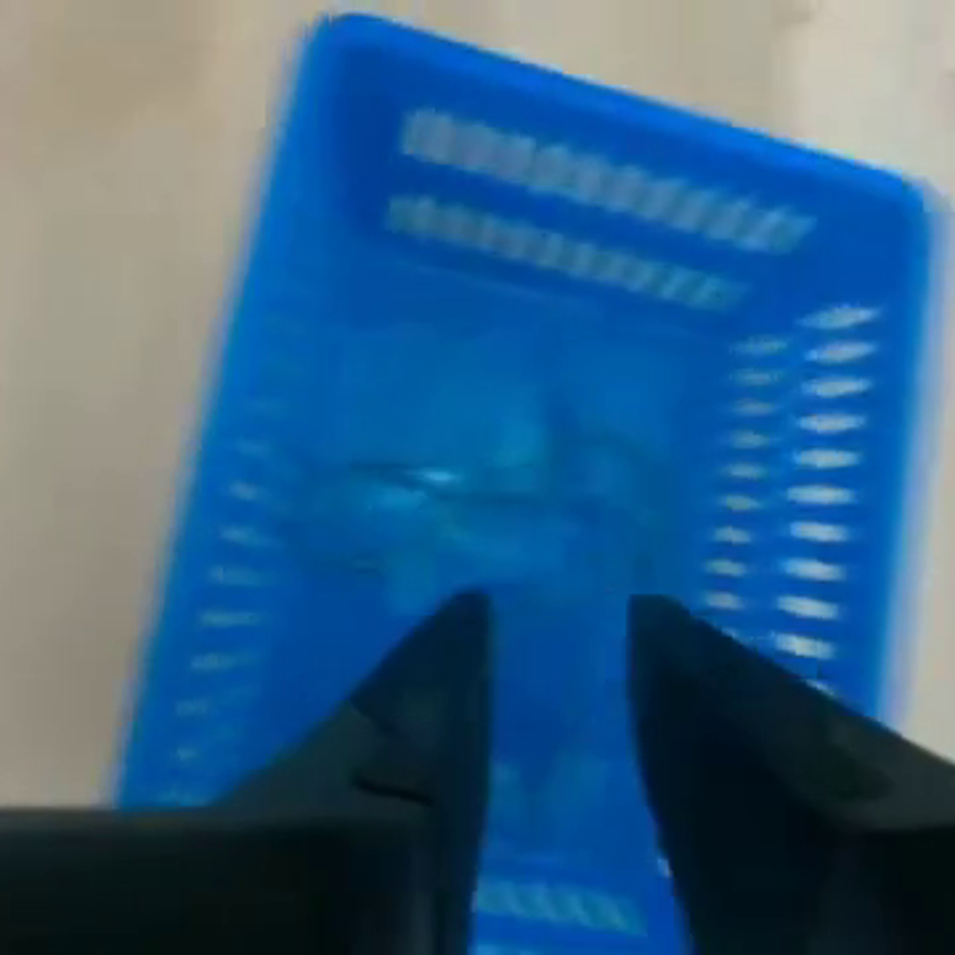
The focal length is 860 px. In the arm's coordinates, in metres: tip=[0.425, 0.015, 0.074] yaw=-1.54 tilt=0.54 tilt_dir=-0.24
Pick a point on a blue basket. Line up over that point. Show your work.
Blue basket: at (574, 370)
Where the gripper would land: (469, 622)
Offset right in the picture ≈ 0.022 m
Offset up in the picture ≈ 0.056 m
Picture right, in the arm's axes = (cos(yaw), sin(yaw)) = (cos(-1.54), sin(-1.54)) = (0.031, -1.000)
Picture up, in the arm's axes = (-sin(yaw), cos(yaw)) = (1.000, 0.031)
Move = offset right × picture right + offset up × picture up = 0.022 × (0.031, -1.000) + 0.056 × (1.000, 0.031) = (0.057, -0.020) m
New position = tip + move = (0.425, 0.015) + (0.057, -0.020) = (0.482, -0.005) m
Length of the move = √(0.057² + (-0.020)²) = 0.060 m
Lined up to begin with (within 0.02 m)? 0.060 ≥ 0.02, so no
